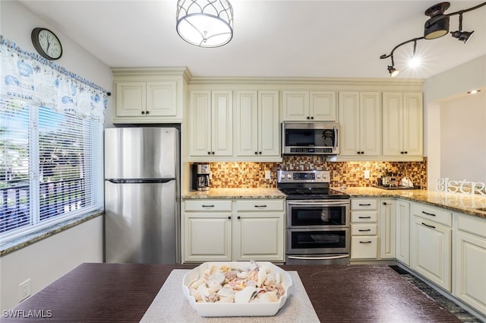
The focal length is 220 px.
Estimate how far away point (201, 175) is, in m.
2.869
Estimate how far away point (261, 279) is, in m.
0.836
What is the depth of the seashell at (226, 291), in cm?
76.0
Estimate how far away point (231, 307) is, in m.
0.705
